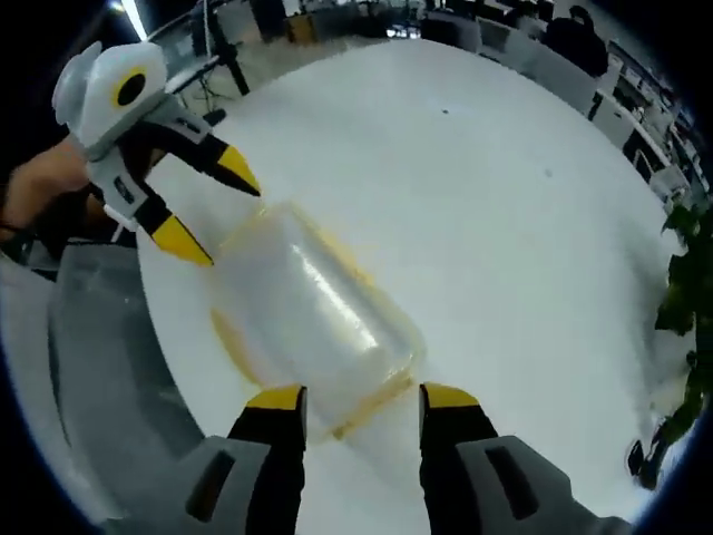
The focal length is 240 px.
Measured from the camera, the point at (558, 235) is 23.1 centimeters away.
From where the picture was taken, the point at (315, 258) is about 24.6 centimeters away.
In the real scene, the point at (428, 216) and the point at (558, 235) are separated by 19.2 centimeters, point to point.
